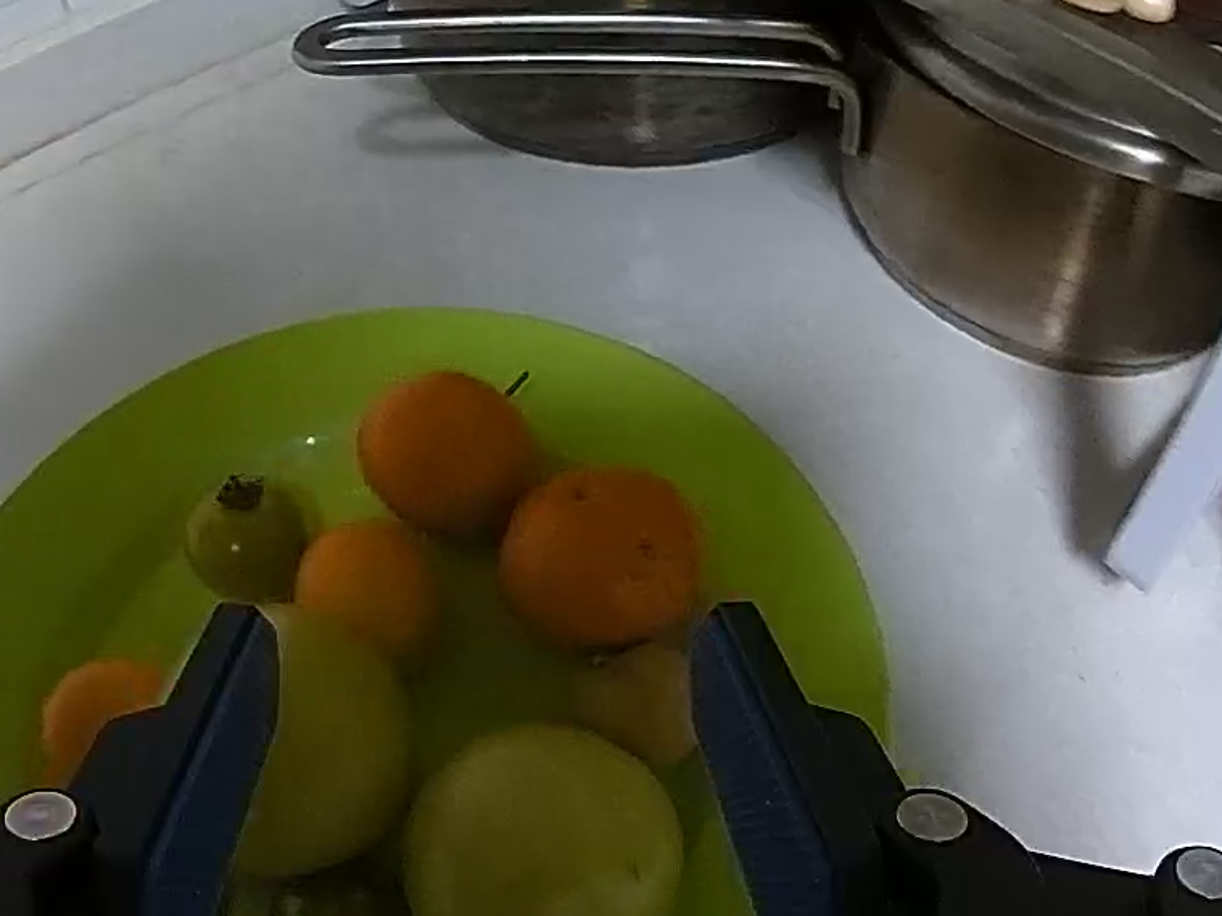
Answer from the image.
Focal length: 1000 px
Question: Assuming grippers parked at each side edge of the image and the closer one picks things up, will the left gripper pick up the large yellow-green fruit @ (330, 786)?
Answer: yes

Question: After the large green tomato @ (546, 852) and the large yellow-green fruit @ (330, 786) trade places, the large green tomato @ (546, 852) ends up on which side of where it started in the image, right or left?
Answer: left

